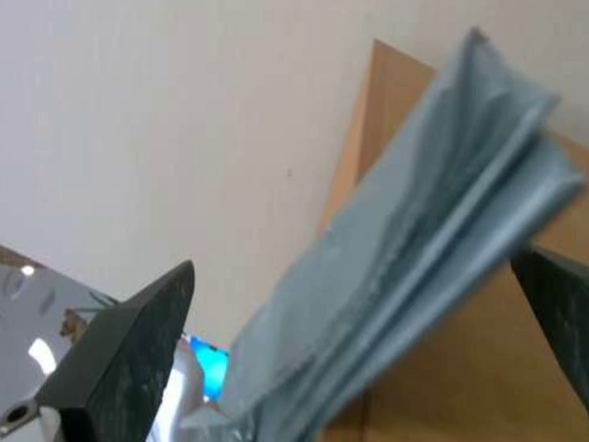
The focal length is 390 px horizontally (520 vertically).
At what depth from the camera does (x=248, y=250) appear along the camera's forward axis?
20.99 inches

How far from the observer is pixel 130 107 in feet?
1.579

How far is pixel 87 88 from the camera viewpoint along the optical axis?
1.581ft

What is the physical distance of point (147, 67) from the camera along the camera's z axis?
45.8 cm

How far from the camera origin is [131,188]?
52.7cm

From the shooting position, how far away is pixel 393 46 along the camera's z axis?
0.400 metres

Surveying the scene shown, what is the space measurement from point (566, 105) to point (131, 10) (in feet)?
1.561

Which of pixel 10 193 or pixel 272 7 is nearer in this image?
pixel 272 7

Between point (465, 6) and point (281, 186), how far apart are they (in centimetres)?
25.1

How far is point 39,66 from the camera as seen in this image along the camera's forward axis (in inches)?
18.91

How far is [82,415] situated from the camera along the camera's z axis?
0.248 feet

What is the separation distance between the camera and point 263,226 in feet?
1.687

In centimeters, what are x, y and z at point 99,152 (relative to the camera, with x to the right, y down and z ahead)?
(-24.7, -6.6, 51.3)

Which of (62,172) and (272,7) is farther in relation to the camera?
(62,172)

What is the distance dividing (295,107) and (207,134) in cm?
11.2

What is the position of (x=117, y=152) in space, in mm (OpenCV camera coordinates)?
(-223, -65, 510)

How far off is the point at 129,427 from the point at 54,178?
0.538 meters

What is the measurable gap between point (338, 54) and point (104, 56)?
26.9 cm

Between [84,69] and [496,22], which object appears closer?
[496,22]

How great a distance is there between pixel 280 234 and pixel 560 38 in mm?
353

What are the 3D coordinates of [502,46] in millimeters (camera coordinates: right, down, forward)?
(214, -134, 383)
